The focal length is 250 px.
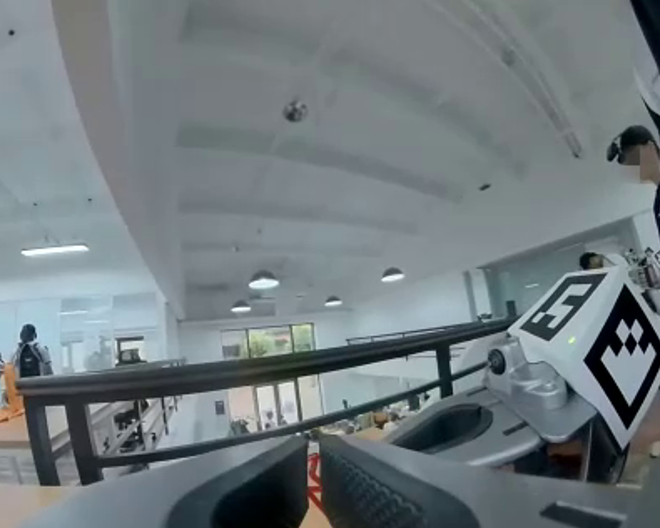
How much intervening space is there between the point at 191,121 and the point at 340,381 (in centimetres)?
705.1

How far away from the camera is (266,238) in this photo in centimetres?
535.2

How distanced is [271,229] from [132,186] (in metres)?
3.641

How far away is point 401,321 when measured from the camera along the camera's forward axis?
6.091 m

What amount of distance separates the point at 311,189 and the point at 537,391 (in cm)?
441.9

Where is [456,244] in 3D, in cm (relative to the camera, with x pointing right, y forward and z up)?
(294.6, 564.6, 50.3)

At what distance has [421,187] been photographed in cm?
471.8

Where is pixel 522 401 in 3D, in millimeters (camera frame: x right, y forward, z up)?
(112, 112, -74)

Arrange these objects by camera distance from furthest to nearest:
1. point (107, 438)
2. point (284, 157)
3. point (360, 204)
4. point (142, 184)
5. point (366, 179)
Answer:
point (360, 204) → point (366, 179) → point (284, 157) → point (142, 184) → point (107, 438)

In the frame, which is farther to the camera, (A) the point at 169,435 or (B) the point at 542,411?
(A) the point at 169,435

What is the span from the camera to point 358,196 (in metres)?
4.716

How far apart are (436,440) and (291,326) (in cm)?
626.9

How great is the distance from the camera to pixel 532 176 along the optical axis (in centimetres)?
419.3

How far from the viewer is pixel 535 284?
16.785 ft

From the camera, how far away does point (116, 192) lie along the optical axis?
4.681ft

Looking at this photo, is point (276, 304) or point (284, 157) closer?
point (284, 157)

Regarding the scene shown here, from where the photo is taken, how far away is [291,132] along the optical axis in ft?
10.180

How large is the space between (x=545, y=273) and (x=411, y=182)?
3877 mm

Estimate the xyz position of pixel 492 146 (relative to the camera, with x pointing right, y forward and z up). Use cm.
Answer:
(256.2, 360.6, 194.2)

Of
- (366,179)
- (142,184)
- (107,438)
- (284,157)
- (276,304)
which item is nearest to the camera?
(107,438)

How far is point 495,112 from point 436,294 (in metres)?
4.014

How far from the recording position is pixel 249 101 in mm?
2534

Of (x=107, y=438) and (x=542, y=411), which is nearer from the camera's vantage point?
(x=542, y=411)
